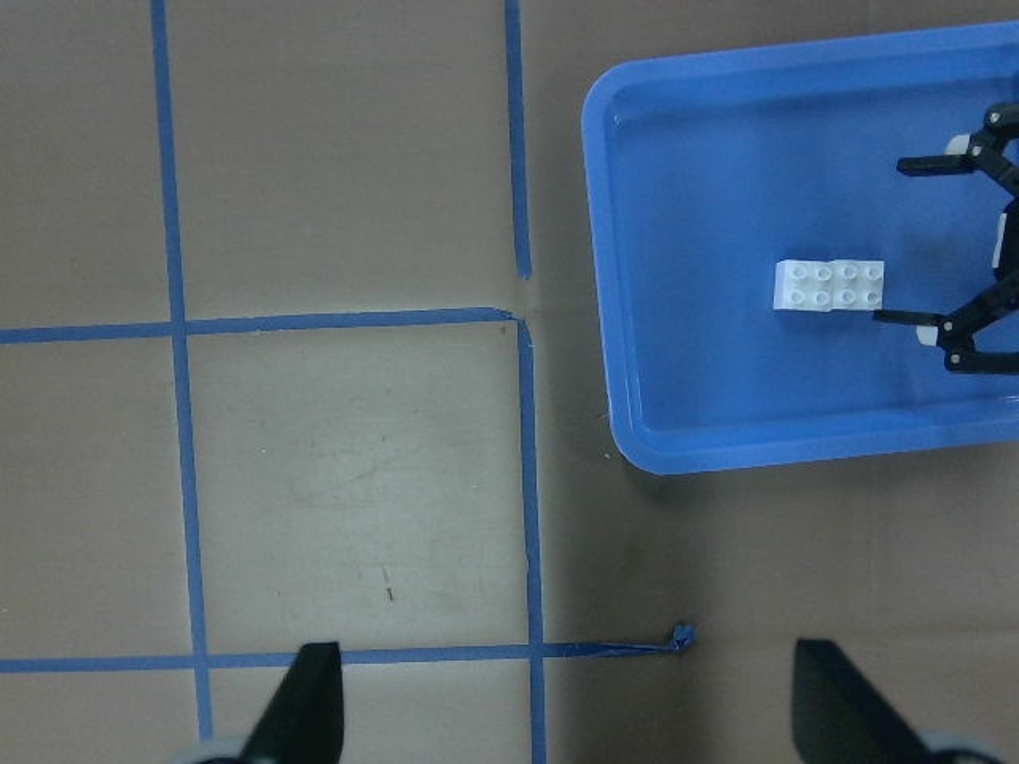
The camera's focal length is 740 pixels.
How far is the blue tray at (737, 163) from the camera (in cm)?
47.4
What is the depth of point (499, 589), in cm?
52.5
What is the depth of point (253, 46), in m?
0.504
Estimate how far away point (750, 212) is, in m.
0.502
